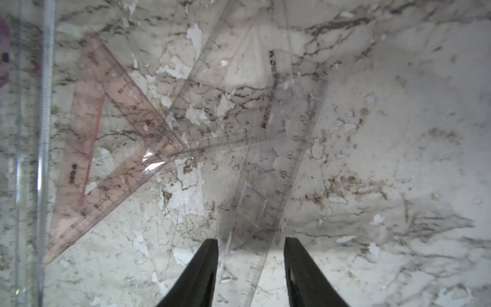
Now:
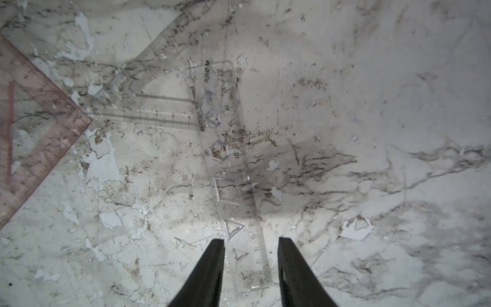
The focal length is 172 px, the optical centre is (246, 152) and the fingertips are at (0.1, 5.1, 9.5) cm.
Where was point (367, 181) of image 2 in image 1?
[480, 248]
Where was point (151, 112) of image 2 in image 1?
[254, 146]
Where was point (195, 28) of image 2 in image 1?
[325, 58]
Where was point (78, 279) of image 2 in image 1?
out of view
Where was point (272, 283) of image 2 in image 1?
out of view
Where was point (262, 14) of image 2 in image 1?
[407, 50]
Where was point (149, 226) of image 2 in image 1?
[225, 268]
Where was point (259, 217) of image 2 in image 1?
[349, 273]
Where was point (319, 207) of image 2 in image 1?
[418, 270]
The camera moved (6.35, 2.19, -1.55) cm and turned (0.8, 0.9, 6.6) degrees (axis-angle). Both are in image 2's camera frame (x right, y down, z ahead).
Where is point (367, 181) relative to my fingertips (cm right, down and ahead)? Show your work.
Match in image 1: (480, 248)
Lens distortion: small
With the camera's turn undone = (480, 248) rotated by (-0.8, -0.9, -6.6) degrees = (483, 222)
Parallax in x = 483 - 367 = 116 px
Pixels from centre = 483 - 246 = 237 px
Depth = (focal length × move right - pixels from centre × move ahead) / parallax = (172 × 6.35 - 237 × (-1.55)) / 116 = (1092.2 - (-367.35)) / 116 = 1459.55 / 116 = 12.6 cm
Right of the camera = (x - centre x) × depth / focal length = (367 - 246) × 12.6 / 172 = 8.9 cm
Down from the camera = (y - centre y) × depth / focal length = (181 - 152) × 12.6 / 172 = 2.1 cm
From the fingertips = (right, down, depth) - fingertips = (8.9, 2.1, 12.6) - (0.1, 5.1, 9.5) = (8.8, -3.0, 3.1) cm
Between the fingers? no
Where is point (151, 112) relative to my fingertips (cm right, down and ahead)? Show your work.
Match in image 1: (254, 146)
Lens distortion: small
With the camera's turn undone = (254, 146) rotated by (-0.8, -0.9, -6.6) degrees = (251, 148)
Parallax in x = 251 - 151 = 100 px
Pixels from centre = 251 - 246 = 5 px
Depth = (focal length × move right - pixels from centre × move ahead) / parallax = (172 × 6.35 - 5 × (-1.55)) / 100 = (1092.2 - (-7.75)) / 100 = 1099.95 / 100 = 11.0 cm
Right of the camera ≈ -6.1 cm
Down from the camera ≈ -2.4 cm
From the fingertips = (right, down, depth) - fingertips = (-6.1, -2.4, 11.0) - (0.1, 5.1, 9.5) = (-6.2, -7.5, 1.5) cm
Between the fingers? no
